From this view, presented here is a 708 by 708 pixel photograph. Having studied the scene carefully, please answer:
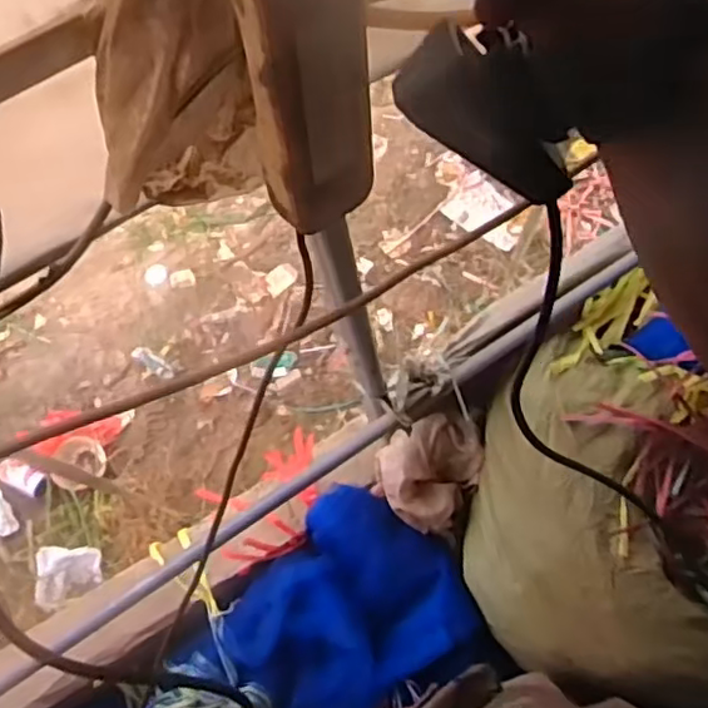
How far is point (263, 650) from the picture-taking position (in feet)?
3.995

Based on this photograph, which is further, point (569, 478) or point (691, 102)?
point (569, 478)

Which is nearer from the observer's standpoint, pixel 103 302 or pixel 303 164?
pixel 303 164

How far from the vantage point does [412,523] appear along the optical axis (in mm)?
1276

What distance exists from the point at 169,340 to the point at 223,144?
62.94 inches

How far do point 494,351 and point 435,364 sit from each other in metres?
0.091

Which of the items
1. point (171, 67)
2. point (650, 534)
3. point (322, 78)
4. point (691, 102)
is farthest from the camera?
point (650, 534)

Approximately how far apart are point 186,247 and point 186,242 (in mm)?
17

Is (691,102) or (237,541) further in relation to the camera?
(237,541)

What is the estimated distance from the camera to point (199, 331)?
208.1 cm

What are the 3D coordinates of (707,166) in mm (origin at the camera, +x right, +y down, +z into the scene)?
(114, -61, 243)

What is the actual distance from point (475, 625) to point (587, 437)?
1.276ft

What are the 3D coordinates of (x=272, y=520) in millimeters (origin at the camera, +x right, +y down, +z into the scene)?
(-141, 288, 1299)

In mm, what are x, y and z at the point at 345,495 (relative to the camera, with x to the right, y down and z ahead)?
(-15, 246, 1305)

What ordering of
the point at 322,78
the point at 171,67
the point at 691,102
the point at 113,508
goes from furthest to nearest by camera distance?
the point at 113,508 > the point at 171,67 > the point at 322,78 > the point at 691,102

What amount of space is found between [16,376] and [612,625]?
164.7cm

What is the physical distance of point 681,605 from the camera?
1098 millimetres

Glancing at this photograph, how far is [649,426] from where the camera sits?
1126 millimetres

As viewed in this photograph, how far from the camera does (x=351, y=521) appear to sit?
1305mm

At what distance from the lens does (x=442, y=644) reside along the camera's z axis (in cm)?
127.0

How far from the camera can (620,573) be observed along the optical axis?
1.090 meters

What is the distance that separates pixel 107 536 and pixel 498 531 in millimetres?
1031

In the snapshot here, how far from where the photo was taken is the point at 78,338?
2.125 meters
